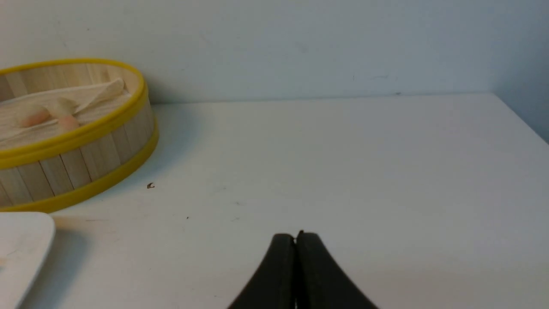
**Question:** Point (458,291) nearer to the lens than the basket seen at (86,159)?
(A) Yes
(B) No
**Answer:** (A) Yes

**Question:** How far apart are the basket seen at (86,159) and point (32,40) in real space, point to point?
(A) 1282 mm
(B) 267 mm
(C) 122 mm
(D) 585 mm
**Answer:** (B) 267 mm

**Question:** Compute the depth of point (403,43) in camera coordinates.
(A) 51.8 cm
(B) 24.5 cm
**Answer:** (A) 51.8 cm

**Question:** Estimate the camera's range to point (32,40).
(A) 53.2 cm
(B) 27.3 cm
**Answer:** (A) 53.2 cm

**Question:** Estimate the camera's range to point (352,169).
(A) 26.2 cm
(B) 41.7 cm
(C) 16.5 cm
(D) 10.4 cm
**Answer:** (B) 41.7 cm

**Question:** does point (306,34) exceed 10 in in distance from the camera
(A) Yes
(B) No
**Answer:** (A) Yes

